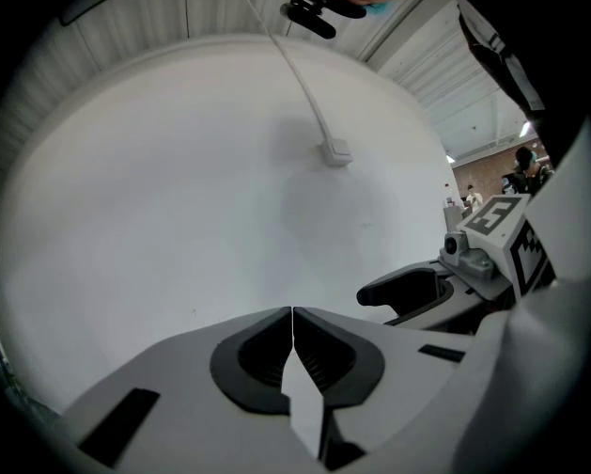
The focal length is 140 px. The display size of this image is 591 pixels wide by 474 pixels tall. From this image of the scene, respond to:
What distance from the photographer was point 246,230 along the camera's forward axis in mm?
332

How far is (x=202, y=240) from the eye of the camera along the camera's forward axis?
0.974ft

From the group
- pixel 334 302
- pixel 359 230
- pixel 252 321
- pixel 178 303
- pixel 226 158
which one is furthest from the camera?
pixel 359 230

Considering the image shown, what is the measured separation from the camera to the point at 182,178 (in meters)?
0.287

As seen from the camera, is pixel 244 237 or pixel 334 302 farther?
pixel 334 302

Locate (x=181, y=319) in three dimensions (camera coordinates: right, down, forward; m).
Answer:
(-0.278, 0.202, 0.262)

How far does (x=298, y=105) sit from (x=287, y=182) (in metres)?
0.336

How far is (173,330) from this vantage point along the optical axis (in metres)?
0.249

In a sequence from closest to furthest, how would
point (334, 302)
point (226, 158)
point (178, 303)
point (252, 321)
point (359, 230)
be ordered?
1. point (252, 321)
2. point (178, 303)
3. point (226, 158)
4. point (334, 302)
5. point (359, 230)

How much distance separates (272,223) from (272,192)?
0.083 metres

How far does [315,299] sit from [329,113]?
0.676 metres

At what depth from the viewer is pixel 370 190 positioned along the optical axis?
47.7 centimetres

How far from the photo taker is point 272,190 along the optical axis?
0.359m

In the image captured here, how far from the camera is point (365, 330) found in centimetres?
6.1

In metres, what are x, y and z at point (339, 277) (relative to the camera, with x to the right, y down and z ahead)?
(0.132, 0.122, 0.405)

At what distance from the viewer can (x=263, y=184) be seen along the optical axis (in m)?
0.353

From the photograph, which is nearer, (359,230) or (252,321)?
(252,321)

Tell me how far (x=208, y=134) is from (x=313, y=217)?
387mm

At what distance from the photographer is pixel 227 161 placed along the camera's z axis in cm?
32.6

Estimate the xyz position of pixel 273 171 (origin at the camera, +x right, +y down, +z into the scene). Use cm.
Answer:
(-5.8, -17.8, 36.4)

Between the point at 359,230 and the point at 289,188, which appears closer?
the point at 289,188

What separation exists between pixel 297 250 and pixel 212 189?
0.265 metres

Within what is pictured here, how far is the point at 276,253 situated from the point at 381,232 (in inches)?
15.46
